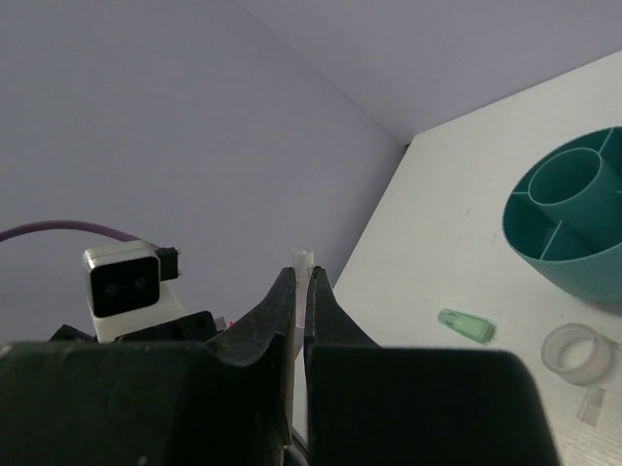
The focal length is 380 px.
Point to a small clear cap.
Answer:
(304, 257)

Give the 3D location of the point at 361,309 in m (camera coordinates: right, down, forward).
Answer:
(0.076, 0.145, 0.699)

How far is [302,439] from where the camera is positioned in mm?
68

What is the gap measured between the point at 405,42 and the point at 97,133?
59.7 centimetres

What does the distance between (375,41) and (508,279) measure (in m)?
0.525

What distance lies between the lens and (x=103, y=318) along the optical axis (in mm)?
242

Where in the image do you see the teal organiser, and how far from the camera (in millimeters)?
[574, 218], 327 millimeters

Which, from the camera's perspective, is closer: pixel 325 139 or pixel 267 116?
pixel 267 116

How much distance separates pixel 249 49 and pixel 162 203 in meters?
0.395

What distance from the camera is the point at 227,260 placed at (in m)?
0.794

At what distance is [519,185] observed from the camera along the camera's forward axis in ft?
1.340

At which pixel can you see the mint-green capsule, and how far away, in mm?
[466, 325], 465 mm

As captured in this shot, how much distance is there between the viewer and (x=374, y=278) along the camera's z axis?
722mm

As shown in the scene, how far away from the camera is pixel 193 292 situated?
2.494 ft

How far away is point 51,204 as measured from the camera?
66.1cm

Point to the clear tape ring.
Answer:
[577,350]

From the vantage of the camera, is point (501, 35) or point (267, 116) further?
point (267, 116)

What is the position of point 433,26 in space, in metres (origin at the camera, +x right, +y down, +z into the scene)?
(0.197, -0.350, 0.649)

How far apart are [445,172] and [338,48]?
35.1cm

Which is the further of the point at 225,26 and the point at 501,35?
the point at 225,26

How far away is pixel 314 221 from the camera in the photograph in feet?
2.908
